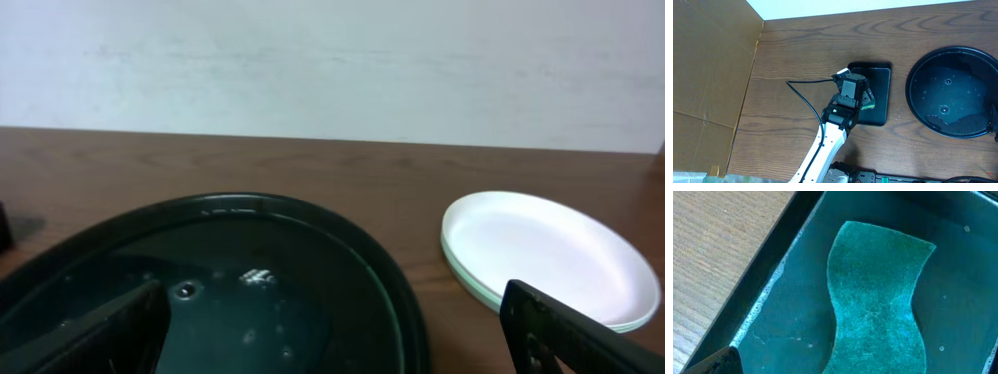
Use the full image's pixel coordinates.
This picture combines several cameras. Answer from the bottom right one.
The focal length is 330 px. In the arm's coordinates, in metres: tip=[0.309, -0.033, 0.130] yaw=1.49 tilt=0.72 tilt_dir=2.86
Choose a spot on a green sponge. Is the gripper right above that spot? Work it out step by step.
Green sponge: at (873, 320)
Spot straight below the gripper: (838, 347)
Error right in the picture: about 0.021 m
Error up in the picture: about 0.017 m
Picture right, in the arm's axes = (cos(yaw), sin(yaw)) = (cos(1.49), sin(1.49)) = (0.081, 0.997)
Picture up, in the arm's axes = (-sin(yaw), cos(yaw)) = (-0.997, 0.081)
Move = error right * picture right + error up * picture up = 0.021 * (0.081, 0.997) + 0.017 * (-0.997, 0.081) = (-0.015, 0.022) m
Target = tip + move = (0.309, -0.033) + (-0.015, 0.022) = (0.294, -0.011) m
Length of the move = sqrt((-0.015)^2 + 0.022^2) = 0.027 m
Lined up (within 0.02 m)? 0.027 >= 0.02, so no
